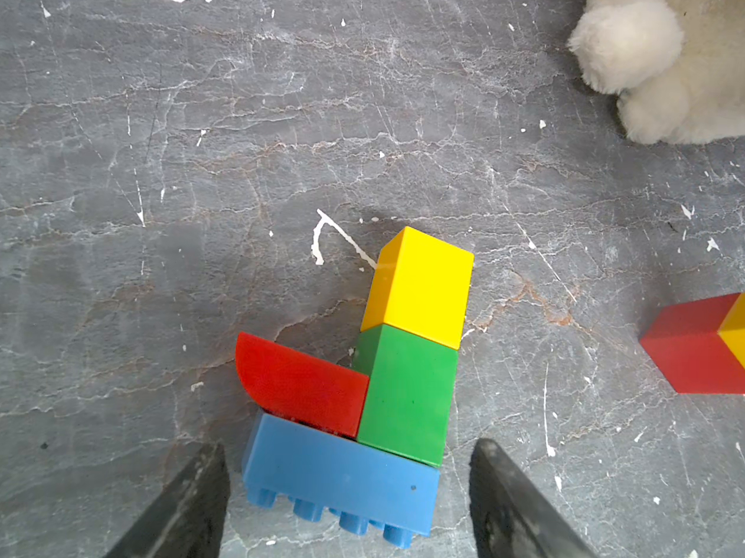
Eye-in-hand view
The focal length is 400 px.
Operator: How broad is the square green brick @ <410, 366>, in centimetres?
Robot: Roughly 3.1cm
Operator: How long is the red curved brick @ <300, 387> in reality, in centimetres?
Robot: Roughly 4.5cm
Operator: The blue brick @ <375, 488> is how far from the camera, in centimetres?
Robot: Roughly 12.9cm
